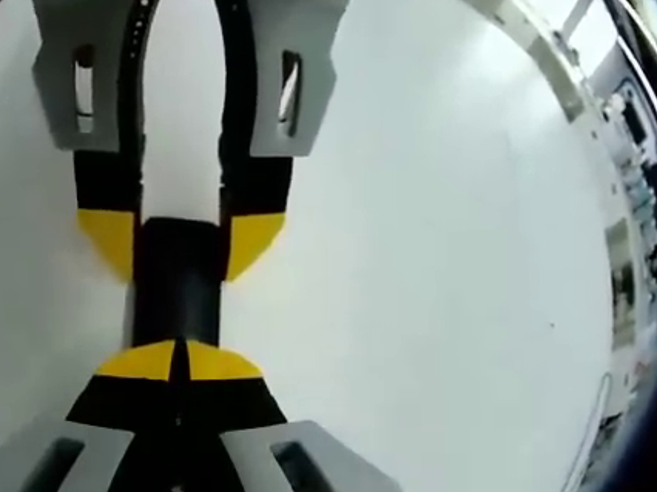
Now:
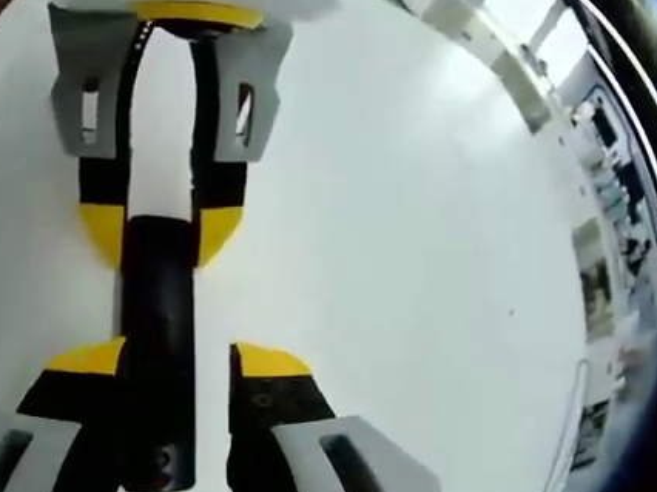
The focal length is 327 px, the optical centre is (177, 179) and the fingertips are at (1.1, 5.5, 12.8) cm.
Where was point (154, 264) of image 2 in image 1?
[174, 273]
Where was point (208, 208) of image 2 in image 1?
[242, 216]
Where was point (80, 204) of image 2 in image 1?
[80, 210]
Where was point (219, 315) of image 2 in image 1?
[250, 332]
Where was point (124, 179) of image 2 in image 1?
[133, 180]
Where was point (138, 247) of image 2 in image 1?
[152, 251]
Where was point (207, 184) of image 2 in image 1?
[241, 186]
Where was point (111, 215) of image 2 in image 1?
[119, 223]
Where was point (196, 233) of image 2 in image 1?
[225, 242]
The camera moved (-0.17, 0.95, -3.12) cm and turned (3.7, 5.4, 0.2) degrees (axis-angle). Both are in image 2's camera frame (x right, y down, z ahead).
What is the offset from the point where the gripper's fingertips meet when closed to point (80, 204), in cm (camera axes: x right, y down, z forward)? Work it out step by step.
In image 1: (80, 210)
Lens distortion: small
Corrected for the turn = (80, 210) rotated by (-3.7, -5.4, -0.2) degrees = (45, 233)
Shift in x = 45 − 80 = -35 px
Pixels from centre = 45 − 177 = -132 px
Depth = (focal length × move right − pixels from centre × move ahead) ÷ shift = (327 × (-0.17) − (-132) × (-3.12)) ÷ (-35) = (-55.59 − 411.84) ÷ (-35) = -467.43 ÷ (-35) = 13.4 cm
Right of the camera = (x − centre x) × depth ÷ focal length = (80 − 177) × 13.4 ÷ 327 = -4.0 cm
Down from the camera = (y − centre y) × depth ÷ focal length = (204 − 179) × 13.4 ÷ 327 = 1.0 cm
From the fingertips = (right, down, depth) − fingertips = (-4.0, 1.0, 13.4) − (1.1, 5.5, 12.8) = (-5.1, -4.5, 0.6) cm
Between the fingers? no
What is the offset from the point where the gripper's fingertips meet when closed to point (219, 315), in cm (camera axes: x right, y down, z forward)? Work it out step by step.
In image 1: (250, 332)
Lens distortion: too large to triangulate
Depth by eye ≈ 17.4 cm
Right of the camera ≈ 2.4 cm
Down from the camera ≈ 7.7 cm
From the fingertips = (right, down, depth) − fingertips = (2.4, 7.7, 17.4) − (1.1, 5.5, 12.8) = (1.3, 2.2, 4.6) cm
Between the fingers? no
